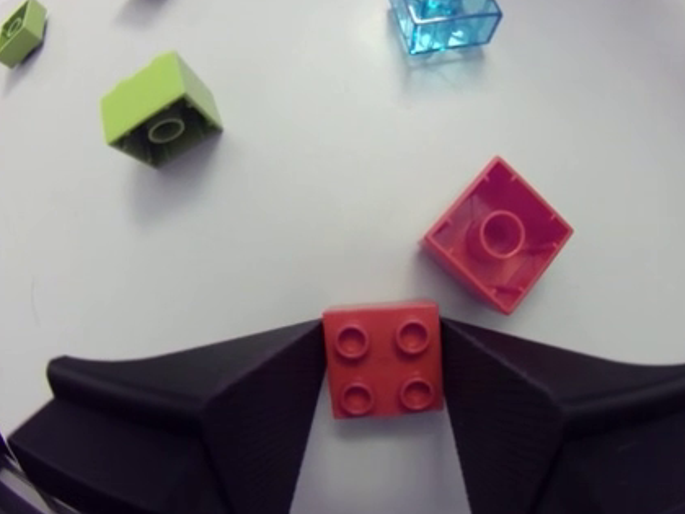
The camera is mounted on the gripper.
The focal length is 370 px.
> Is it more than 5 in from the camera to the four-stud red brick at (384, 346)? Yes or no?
No
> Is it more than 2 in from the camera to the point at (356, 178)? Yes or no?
Yes
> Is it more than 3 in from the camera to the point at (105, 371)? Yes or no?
No
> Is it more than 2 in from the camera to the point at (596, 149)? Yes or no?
Yes
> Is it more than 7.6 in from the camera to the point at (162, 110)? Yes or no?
No
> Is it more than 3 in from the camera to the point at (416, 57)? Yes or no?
Yes
